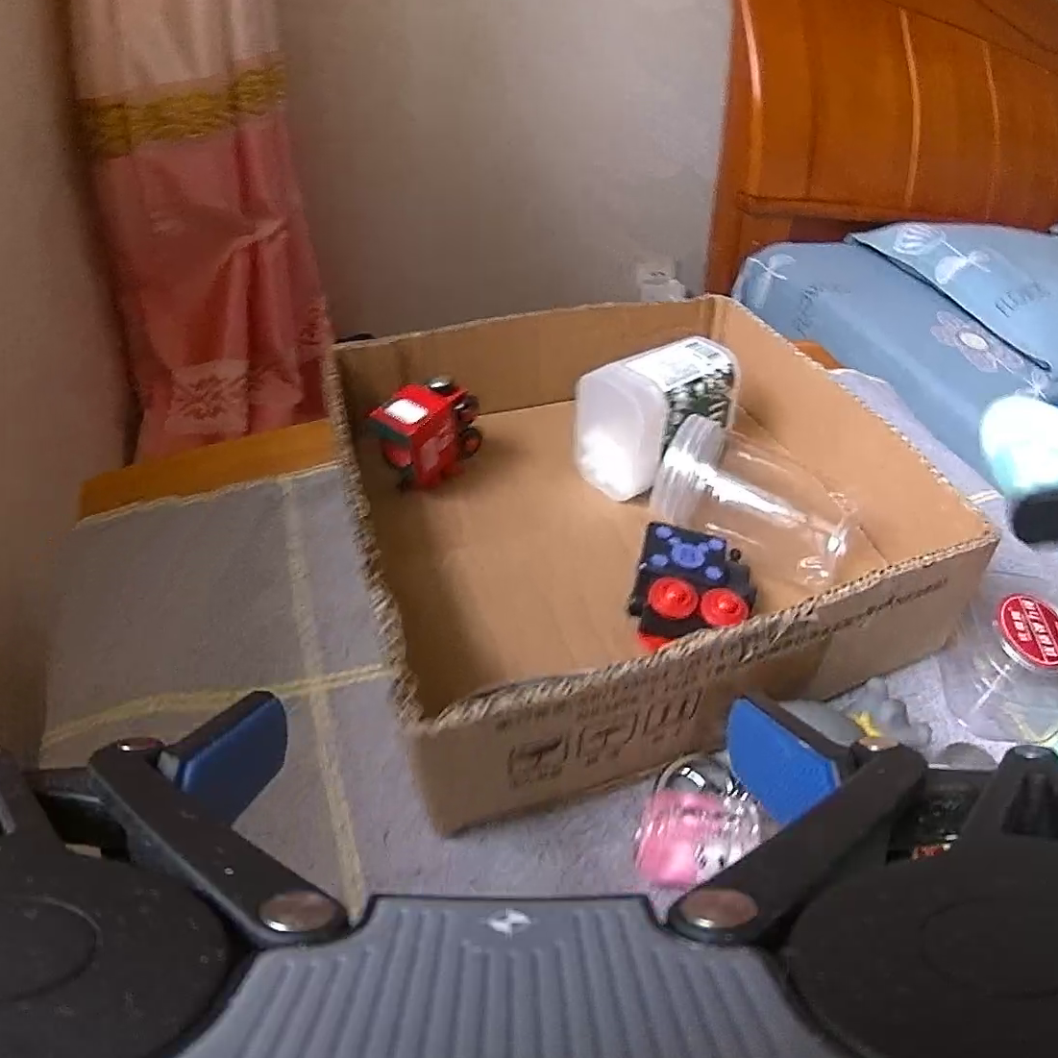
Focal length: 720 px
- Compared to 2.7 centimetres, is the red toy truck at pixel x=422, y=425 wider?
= Yep.
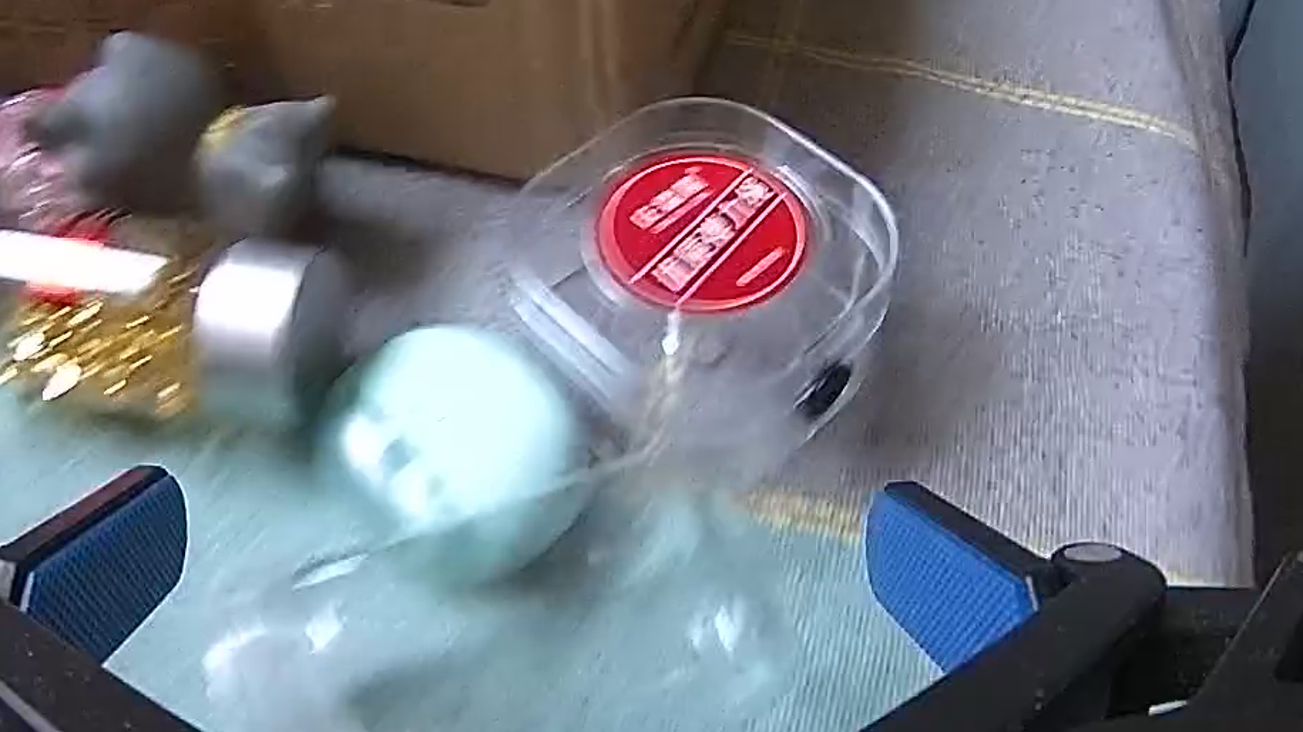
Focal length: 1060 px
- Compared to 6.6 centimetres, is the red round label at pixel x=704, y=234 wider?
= Nope.
